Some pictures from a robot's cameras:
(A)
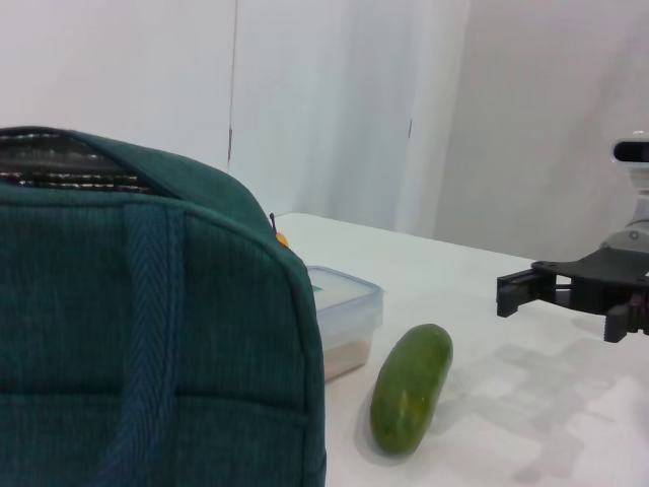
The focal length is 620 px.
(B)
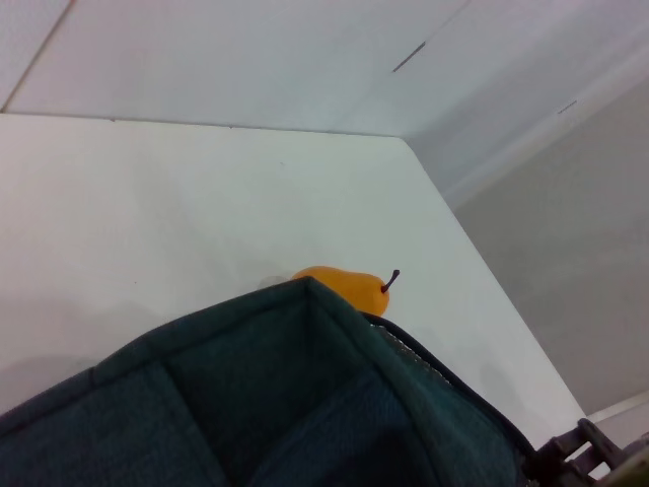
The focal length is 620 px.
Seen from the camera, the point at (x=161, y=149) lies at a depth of 488mm.
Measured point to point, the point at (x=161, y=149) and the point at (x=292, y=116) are 172mm apart.
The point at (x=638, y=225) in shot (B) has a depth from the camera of 1375mm.
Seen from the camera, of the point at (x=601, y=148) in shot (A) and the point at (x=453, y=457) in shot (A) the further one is the point at (x=601, y=148) in shot (A).
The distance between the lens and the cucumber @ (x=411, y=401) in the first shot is 407mm.
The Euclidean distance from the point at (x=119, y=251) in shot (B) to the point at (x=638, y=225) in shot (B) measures 1281mm.
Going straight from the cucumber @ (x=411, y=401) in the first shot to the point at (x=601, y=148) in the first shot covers 1296mm.
